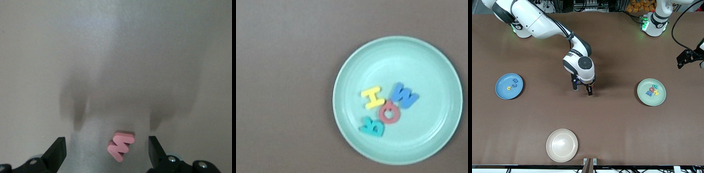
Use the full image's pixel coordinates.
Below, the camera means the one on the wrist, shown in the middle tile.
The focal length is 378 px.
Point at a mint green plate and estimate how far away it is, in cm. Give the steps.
Pixel: (441, 126)
Edge pixels: (332, 100), (462, 100)
Size in the image = 462 - 332 = 130 px
True size ≈ 20.0 cm
Distance = focal length * true size / size in the image = 378 * 20.0 / 130 = 58.2 cm
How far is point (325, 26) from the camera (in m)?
0.599
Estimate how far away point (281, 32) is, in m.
0.602
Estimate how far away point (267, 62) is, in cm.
60.6
